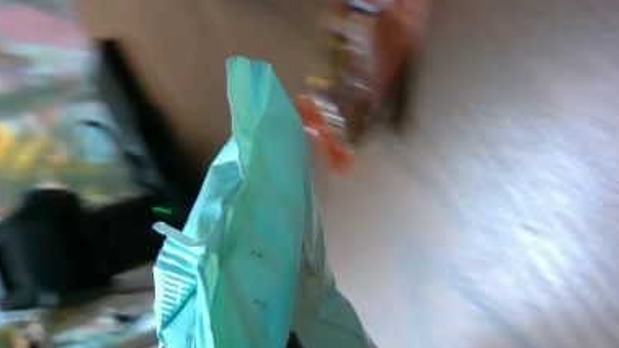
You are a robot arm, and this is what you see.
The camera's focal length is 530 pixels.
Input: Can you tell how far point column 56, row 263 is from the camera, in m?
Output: 0.366 m
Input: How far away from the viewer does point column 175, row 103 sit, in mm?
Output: 449 mm
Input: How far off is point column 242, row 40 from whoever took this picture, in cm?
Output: 35.5 cm
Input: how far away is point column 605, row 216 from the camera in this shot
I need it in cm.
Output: 21.3 cm
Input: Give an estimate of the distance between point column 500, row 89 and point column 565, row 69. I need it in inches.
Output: 1.0 in
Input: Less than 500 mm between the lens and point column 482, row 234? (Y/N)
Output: Y
